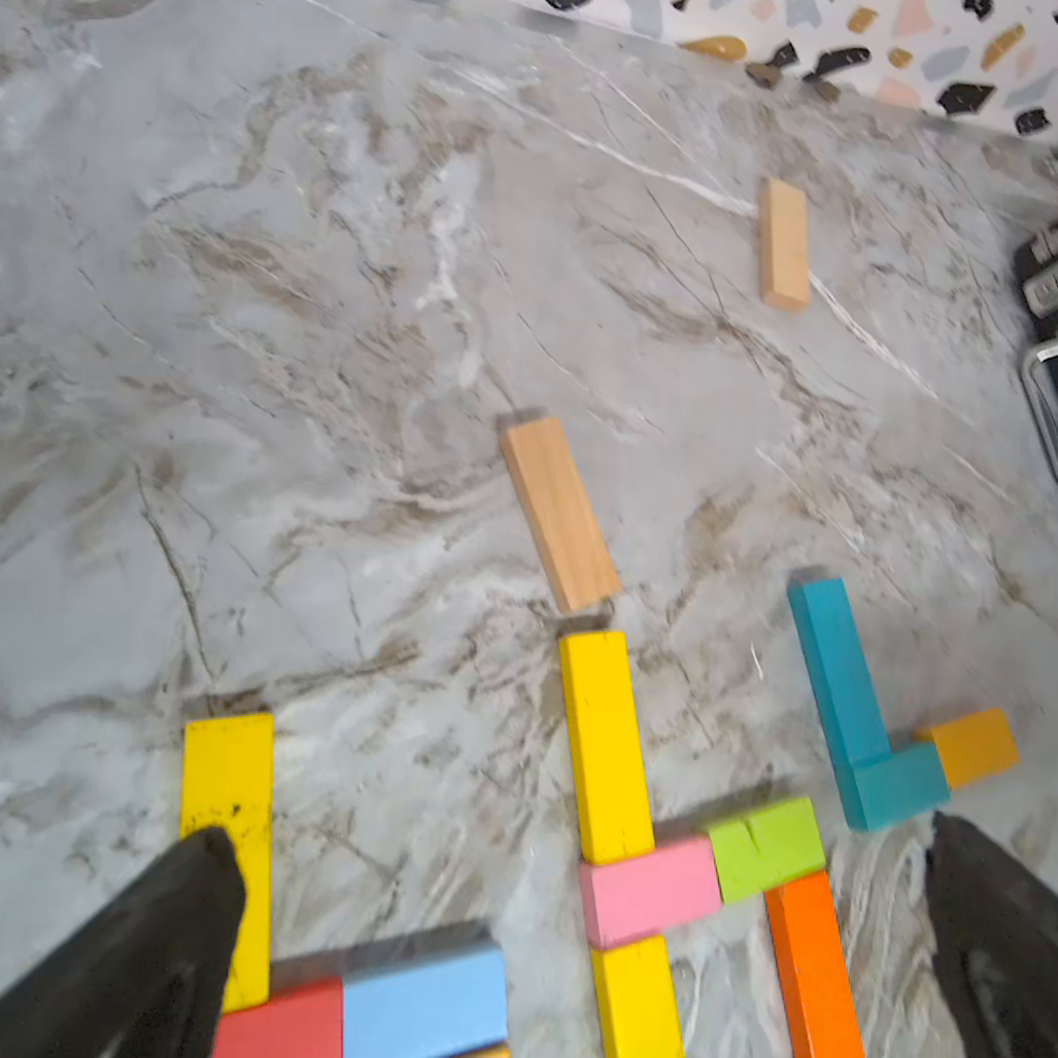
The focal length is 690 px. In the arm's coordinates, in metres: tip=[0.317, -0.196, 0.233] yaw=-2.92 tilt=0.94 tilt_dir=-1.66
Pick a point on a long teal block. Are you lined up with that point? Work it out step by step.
Long teal block: at (829, 639)
Where the gripper would land if lowered straight down: (373, 810)
Gap right in the picture ~ 0.228 m
Gap up in the picture ~ 0.077 m
Picture right, in the arm's axes = (cos(yaw), sin(yaw)) = (cos(-2.92), sin(-2.92)) = (-0.976, -0.220)
Picture up, in the arm's axes = (-sin(yaw), cos(yaw)) = (0.220, -0.976)
Move = gap right * picture right + gap up * picture up = 0.228 * (-0.976, -0.220) + 0.077 * (0.220, -0.976) = (-0.206, -0.125) m
Goal = tip + move = (0.317, -0.196) + (-0.206, -0.125) = (0.111, -0.321) m
Length of the move = sqrt((-0.206)**2 + (-0.125)**2) = 0.241 m
Lined up (within 0.02 m)? 0.241 >= 0.02, so no
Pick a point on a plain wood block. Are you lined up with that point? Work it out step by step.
Plain wood block: at (547, 480)
Where the gripper would land if lowered straight down: (373, 810)
Gap right in the picture ~ 0.065 m
Gap up in the picture ~ 0.137 m
Picture right, in the arm's axes = (cos(yaw), sin(yaw)) = (cos(-2.92), sin(-2.92)) = (-0.976, -0.220)
Picture up, in the arm's axes = (-sin(yaw), cos(yaw)) = (0.220, -0.976)
Move = gap right * picture right + gap up * picture up = 0.065 * (-0.976, -0.220) + 0.137 * (0.220, -0.976) = (-0.033, -0.148) m
Goal = tip + move = (0.317, -0.196) + (-0.033, -0.148) = (0.284, -0.344) m
Length of the move = sqrt((-0.033)**2 + (-0.148)**2) = 0.152 m
Lined up (within 0.02 m)? 0.152 >= 0.02, so no
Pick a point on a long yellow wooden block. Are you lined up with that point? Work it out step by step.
Long yellow wooden block: at (629, 969)
Where the gripper would land if lowered straight down: (373, 810)
Gap right in the picture ~ 0.106 m
Gap up in the picture ~ -0.056 m
Picture right, in the arm's axes = (cos(yaw), sin(yaw)) = (cos(-2.92), sin(-2.92)) = (-0.976, -0.220)
Picture up, in the arm's axes = (-sin(yaw), cos(yaw)) = (0.220, -0.976)
Move = gap right * picture right + gap up * picture up = 0.106 * (-0.976, -0.220) + (-0.056) * (0.220, -0.976) = (-0.116, 0.031) m
Goal = tip + move = (0.317, -0.196) + (-0.116, 0.031) = (0.201, -0.165) m
Length of the move = sqrt((-0.116)**2 + 0.031**2) = 0.120 m
Lined up (within 0.02 m)? 0.120 >= 0.02, so no
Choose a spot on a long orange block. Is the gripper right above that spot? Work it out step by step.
Long orange block: at (815, 983)
Where the gripper would land if lowered straight down: (373, 810)
Gap right in the picture ~ 0.200 m
Gap up in the picture ~ -0.068 m
Picture right, in the arm's axes = (cos(yaw), sin(yaw)) = (cos(-2.92), sin(-2.92)) = (-0.976, -0.220)
Picture up, in the arm's axes = (-sin(yaw), cos(yaw)) = (0.220, -0.976)
Move = gap right * picture right + gap up * picture up = 0.200 * (-0.976, -0.220) + (-0.068) * (0.220, -0.976) = (-0.210, 0.022) m
Goal = tip + move = (0.317, -0.196) + (-0.210, 0.022) = (0.107, -0.174) m
Length of the move = sqrt((-0.210)**2 + 0.022**2) = 0.211 m
Lined up (within 0.02 m)? 0.211 >= 0.02, so no
